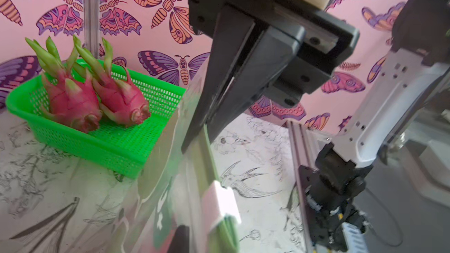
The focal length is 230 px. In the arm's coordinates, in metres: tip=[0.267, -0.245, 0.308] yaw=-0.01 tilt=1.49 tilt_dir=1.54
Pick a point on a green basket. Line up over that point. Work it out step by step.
Green basket: at (108, 148)
Going straight down, the gripper lands at: (200, 238)
Error right in the image ≈ -0.122 m
Error up in the image ≈ 0.253 m
Image right, in the arm's axes = (cos(yaw), sin(yaw)) = (cos(-0.01), sin(-0.01)) = (1.000, -0.010)
Image up, in the arm's axes = (-sin(yaw), cos(yaw)) = (0.010, 1.000)
Move = error right · image right + error up · image up = -0.122 · (1.000, -0.010) + 0.253 · (0.010, 1.000) = (-0.119, 0.254) m
Target = tip + move = (0.267, -0.245) + (-0.119, 0.254) = (0.148, 0.009) m
Distance to move = √((-0.119)² + 0.254²) = 0.280 m
Already lined up (within 0.02 m)? 0.280 ≥ 0.02, so no
